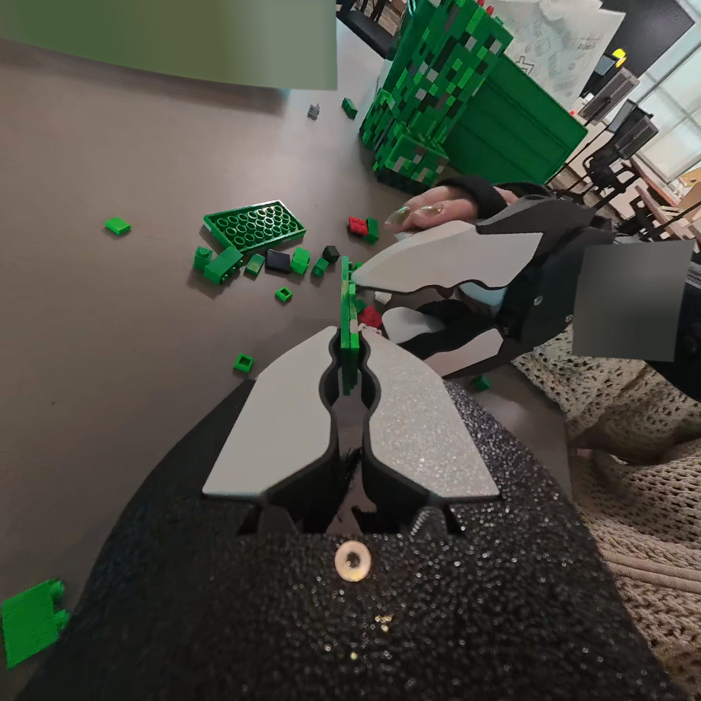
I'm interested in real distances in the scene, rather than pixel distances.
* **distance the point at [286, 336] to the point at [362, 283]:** 7.0 centimeters
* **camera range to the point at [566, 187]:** 437.9 centimeters
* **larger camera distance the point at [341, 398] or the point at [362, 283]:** the point at [341, 398]
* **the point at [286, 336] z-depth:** 18.0 centimeters
